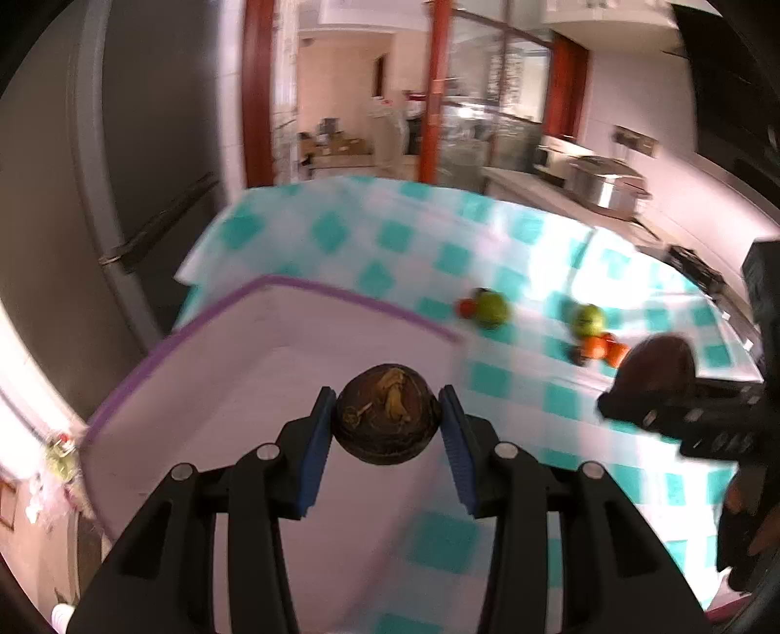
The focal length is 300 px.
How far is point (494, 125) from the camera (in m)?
1.29
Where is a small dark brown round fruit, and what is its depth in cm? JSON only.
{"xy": [387, 419], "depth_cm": 10.3}
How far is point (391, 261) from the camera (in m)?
0.52
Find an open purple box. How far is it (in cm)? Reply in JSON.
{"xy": [253, 390], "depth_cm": 34.2}
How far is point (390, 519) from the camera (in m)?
0.24
